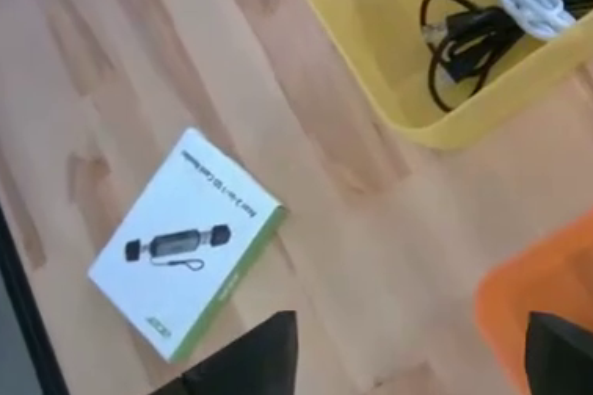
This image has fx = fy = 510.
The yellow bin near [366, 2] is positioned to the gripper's left.
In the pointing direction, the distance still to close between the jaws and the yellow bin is twenty-four centimetres.
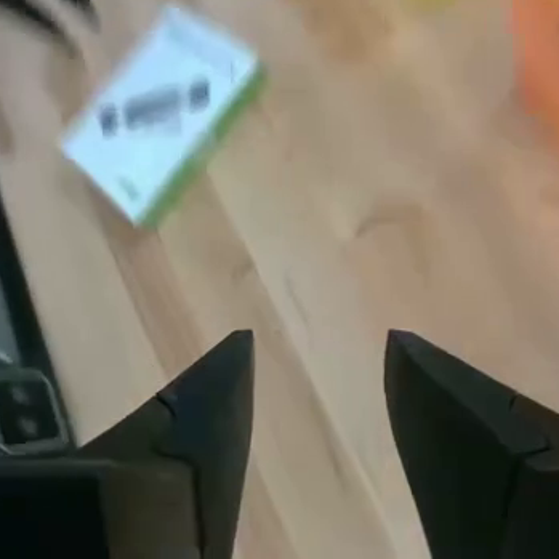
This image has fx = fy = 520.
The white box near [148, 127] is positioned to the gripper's left.
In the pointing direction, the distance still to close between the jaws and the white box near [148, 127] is twenty-four centimetres.
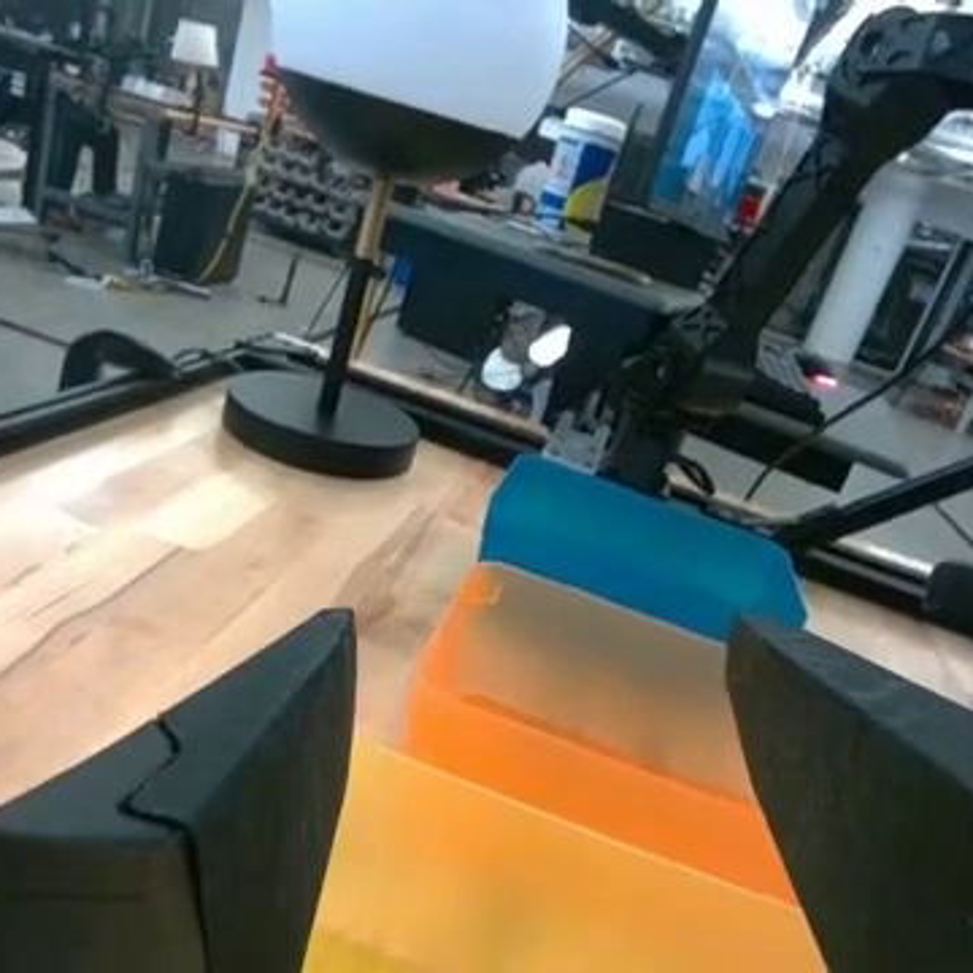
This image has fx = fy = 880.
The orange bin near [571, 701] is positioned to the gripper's right.
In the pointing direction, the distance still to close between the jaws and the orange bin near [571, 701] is twenty-two centimetres.
